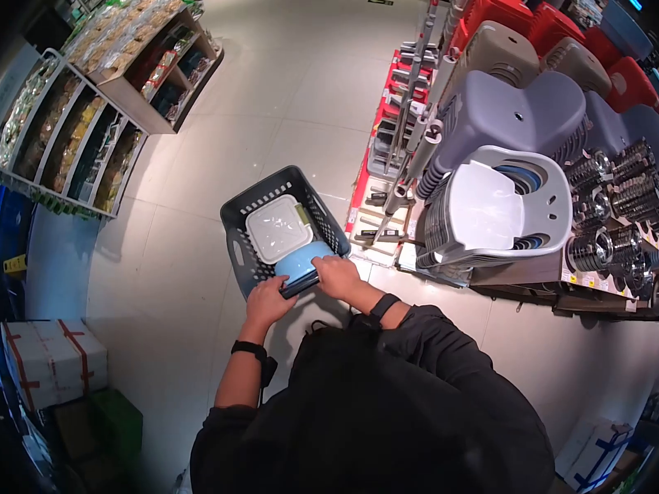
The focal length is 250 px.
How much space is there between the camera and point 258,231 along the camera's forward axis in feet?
3.573

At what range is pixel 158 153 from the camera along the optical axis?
146.2 centimetres

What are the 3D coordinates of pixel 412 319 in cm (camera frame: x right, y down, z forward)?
(12.9, 11.4, 37.1)

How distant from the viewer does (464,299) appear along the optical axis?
4.137ft

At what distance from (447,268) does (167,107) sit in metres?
2.090

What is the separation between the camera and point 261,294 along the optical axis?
0.524 meters

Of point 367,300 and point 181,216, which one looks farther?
point 181,216

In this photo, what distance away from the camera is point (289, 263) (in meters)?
1.053

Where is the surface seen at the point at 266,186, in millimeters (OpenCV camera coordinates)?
(-261, -249, 997)

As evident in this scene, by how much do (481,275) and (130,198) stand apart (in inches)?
92.77

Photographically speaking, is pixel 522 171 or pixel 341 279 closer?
pixel 341 279

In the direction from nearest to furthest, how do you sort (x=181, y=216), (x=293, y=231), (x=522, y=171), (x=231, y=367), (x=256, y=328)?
(x=231, y=367)
(x=256, y=328)
(x=522, y=171)
(x=293, y=231)
(x=181, y=216)

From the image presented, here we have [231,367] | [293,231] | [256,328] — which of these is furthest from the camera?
[293,231]

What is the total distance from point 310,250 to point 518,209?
831 millimetres

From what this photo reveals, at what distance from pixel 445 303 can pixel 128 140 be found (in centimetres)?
242.9

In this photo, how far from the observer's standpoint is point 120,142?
1271 mm

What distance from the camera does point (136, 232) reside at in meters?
1.418

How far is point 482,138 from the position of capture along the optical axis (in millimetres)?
659

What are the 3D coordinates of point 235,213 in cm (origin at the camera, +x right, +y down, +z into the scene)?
(-39.7, -13.9, 101.5)

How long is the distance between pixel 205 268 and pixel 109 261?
1.006 meters

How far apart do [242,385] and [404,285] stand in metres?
1.089

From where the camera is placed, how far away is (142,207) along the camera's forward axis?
145.2cm

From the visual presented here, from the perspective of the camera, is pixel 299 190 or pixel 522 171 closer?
pixel 522 171
